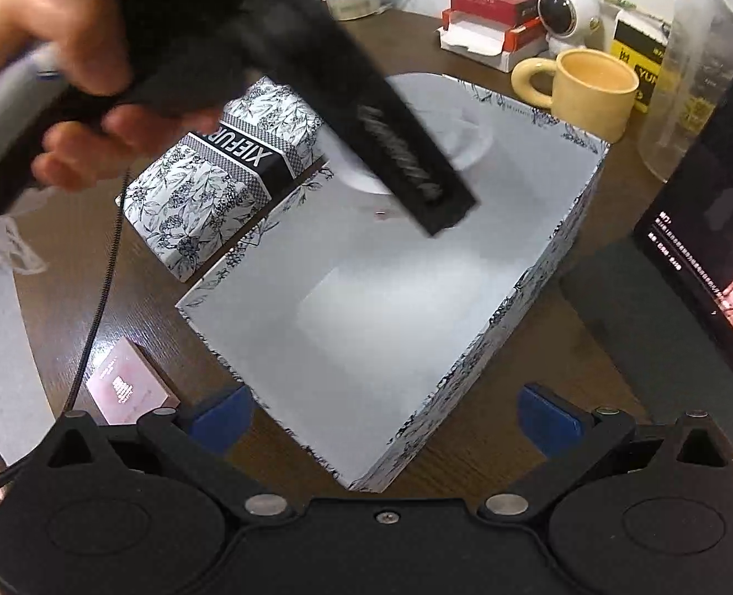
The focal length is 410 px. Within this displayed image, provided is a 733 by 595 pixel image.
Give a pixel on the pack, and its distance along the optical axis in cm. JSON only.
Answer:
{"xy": [469, 144], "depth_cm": 17.2}

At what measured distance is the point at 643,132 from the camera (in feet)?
1.164

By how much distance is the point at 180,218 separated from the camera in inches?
15.10

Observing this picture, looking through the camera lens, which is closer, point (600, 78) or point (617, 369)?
point (617, 369)

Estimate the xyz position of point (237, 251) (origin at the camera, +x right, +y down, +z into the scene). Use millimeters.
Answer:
(-86, -30, 261)

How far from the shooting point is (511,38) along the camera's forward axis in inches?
16.76

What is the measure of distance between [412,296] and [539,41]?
0.437m

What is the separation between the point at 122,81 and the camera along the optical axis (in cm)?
9.1

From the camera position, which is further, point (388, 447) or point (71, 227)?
point (71, 227)

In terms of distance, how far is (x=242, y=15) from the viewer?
75 mm

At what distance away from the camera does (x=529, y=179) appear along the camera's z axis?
1.106 ft

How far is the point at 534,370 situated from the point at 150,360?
344mm

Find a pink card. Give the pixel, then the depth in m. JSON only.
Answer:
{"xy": [127, 387], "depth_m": 0.326}

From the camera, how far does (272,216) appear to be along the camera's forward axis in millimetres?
269

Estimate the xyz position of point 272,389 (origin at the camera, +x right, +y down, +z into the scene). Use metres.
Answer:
(-0.075, 0.074, 0.316)

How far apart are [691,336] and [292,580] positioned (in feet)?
1.209

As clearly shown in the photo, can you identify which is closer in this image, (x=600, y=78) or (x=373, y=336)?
(x=373, y=336)

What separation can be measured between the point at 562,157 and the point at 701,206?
0.133m

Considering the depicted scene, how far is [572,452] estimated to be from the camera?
0.068m
